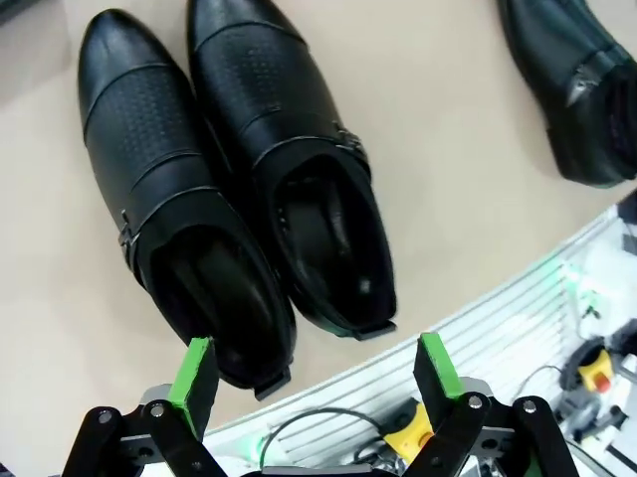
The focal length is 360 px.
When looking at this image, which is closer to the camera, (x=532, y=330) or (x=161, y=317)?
(x=161, y=317)

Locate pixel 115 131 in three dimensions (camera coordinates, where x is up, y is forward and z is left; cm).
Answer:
(6.5, 17.9, 11.6)

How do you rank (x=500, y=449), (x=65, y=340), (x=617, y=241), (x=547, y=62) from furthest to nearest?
1. (x=617, y=241)
2. (x=547, y=62)
3. (x=65, y=340)
4. (x=500, y=449)

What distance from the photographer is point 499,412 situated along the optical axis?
0.092 m

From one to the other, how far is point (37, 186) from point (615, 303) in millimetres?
841

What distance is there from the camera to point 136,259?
173 mm

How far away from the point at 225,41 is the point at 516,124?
291 mm

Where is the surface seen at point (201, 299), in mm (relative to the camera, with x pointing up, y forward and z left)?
(-30, 184, 62)

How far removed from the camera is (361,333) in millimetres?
198

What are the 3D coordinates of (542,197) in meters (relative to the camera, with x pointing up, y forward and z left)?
(0.053, 0.349, -0.252)

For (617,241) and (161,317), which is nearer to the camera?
(161,317)

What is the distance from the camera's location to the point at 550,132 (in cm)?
32.7

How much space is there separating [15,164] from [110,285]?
128mm

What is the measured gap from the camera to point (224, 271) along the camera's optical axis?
180mm

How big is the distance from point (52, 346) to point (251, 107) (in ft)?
0.843

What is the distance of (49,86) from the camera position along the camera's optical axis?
20.2 cm

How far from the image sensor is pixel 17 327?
0.750ft

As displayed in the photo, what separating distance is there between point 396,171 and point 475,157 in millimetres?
88

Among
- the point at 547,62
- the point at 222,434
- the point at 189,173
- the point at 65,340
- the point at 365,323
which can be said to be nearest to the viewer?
the point at 189,173

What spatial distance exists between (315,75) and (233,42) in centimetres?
5.6

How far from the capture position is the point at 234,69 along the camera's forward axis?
191 mm

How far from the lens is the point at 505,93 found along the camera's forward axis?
1.016 ft
